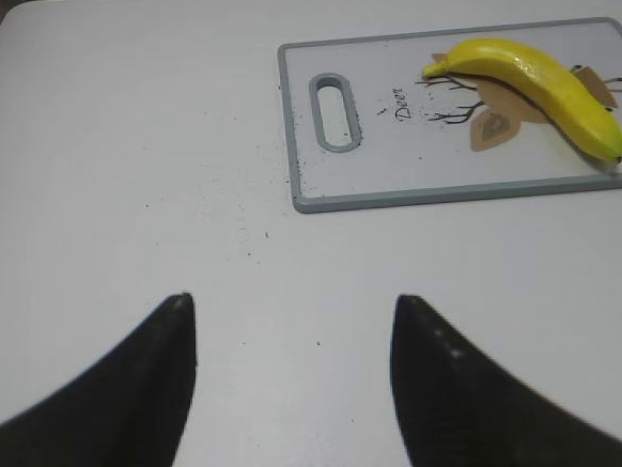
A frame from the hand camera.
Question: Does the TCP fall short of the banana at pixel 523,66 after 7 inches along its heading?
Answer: yes

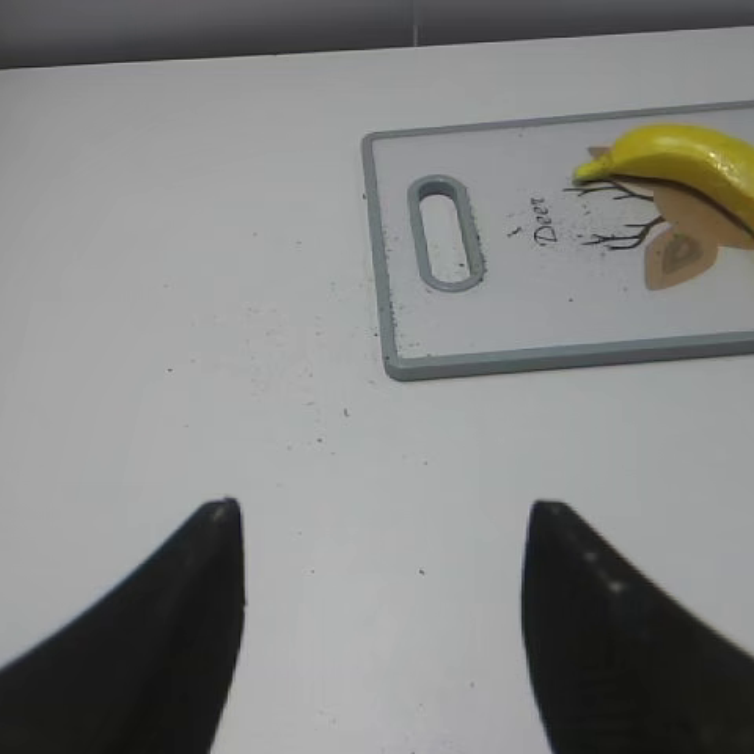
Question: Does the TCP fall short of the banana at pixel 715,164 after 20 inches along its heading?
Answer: no

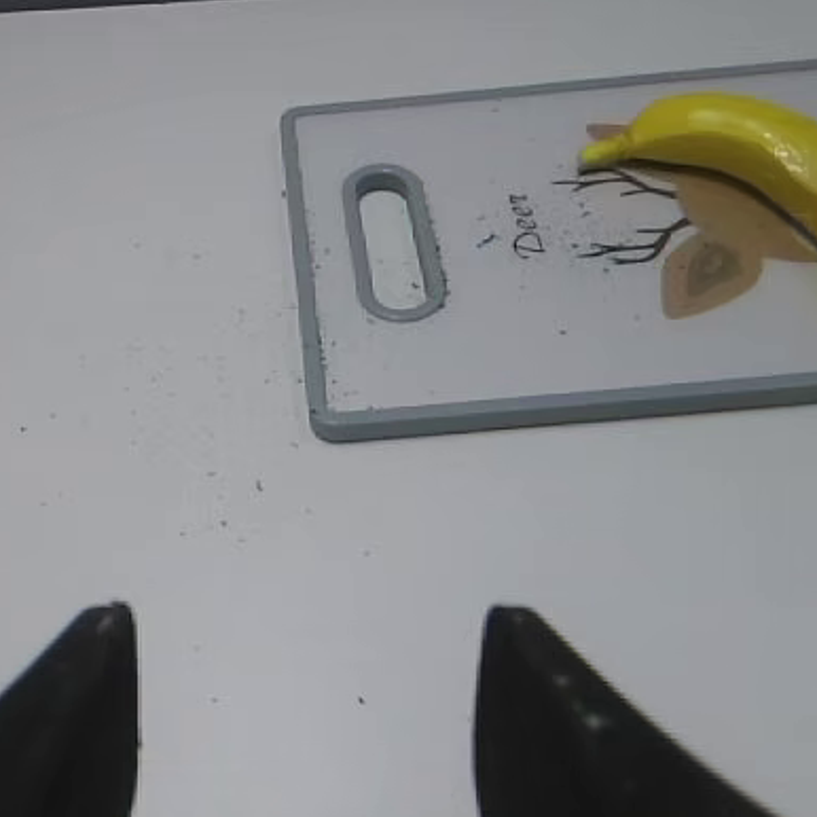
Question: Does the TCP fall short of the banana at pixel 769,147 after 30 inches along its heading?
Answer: no

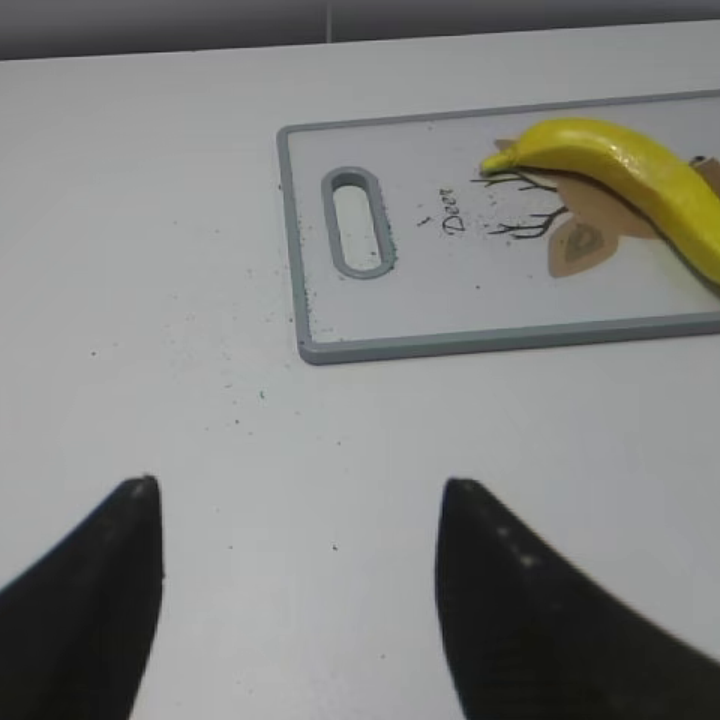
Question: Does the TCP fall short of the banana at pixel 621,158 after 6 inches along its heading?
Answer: yes

